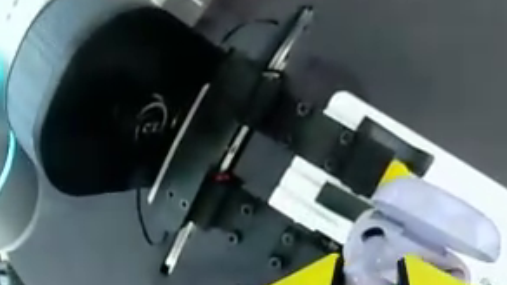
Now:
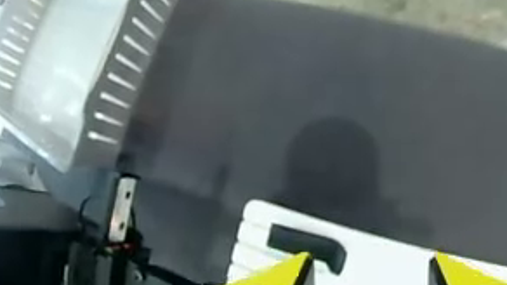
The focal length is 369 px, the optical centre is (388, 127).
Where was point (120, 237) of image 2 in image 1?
[281, 67]
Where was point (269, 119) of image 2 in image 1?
[376, 22]
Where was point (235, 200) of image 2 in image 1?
[321, 87]
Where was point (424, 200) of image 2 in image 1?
[498, 136]
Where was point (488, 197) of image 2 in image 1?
out of view
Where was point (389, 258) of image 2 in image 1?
[457, 175]
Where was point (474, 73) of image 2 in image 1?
out of view
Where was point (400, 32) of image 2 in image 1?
out of view
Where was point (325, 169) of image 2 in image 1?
[418, 82]
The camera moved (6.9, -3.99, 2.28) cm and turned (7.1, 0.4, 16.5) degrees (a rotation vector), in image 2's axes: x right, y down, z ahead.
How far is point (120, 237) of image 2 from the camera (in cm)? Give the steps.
Same point in image 1: (281, 67)
Lens distortion: too large to triangulate
Depth by eye ≈ 12.6 cm
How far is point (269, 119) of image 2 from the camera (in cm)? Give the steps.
Same point in image 1: (376, 22)
Lens distortion: small
Corrected for the turn = (376, 22) rotated by (-7.1, -0.4, -16.5) degrees = (352, 77)
Shift in x = 352 - 269 = 83 px
Pixels from centre = 352 - 388 = -36 px
Depth = (focal length * move right - pixels from centre * move ahead) / shift = (369 * 6.9 - (-36) * 2.28) / 83 = (2546.1 - (-82.08)) / 83 = 2628.18 / 83 = 31.7 cm
